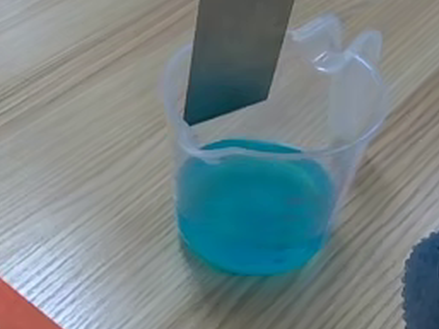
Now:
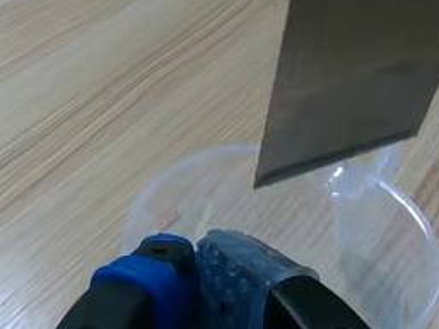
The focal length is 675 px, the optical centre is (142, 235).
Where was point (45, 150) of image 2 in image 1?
[103, 51]
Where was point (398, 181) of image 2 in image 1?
[393, 89]
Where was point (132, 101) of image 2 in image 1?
[177, 18]
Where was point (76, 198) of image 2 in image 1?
[125, 87]
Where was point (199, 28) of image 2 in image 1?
out of view
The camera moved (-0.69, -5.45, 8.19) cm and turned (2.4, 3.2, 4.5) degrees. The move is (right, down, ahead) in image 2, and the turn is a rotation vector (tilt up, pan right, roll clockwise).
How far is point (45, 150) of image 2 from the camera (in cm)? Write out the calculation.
Match in image 1: (103, 51)
Lens distortion: small
Without the rotation = (103, 51) rotated by (-2.4, -3.2, -4.5) degrees = (52, 85)
Parallax in y = 85 - 150 = -65 px
Pixels from centre = 85 - 235 = -150 px
Depth = (focal length * move down - pixels from centre * move ahead) / parallax = (675 * (-5.45) - (-150) * 8.19) / (-65) = (-3678.75 - (-1228.5)) / (-65) = -2450.25 / (-65) = 37.7 cm
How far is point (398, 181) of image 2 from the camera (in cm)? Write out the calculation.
Match in image 1: (393, 89)
Lens distortion: small
Without the rotation = (393, 89) rotated by (-2.4, -3.2, -4.5) degrees = (338, 104)
Parallax in y = 104 - 181 = -77 px
Pixels from centre = 104 - 235 = -131 px
Depth = (focal length * move down - pixels from centre * move ahead) / parallax = (675 * (-5.45) - (-131) * 8.19) / (-77) = (-3678.75 - (-1072.89)) / (-77) = -2605.86 / (-77) = 33.8 cm
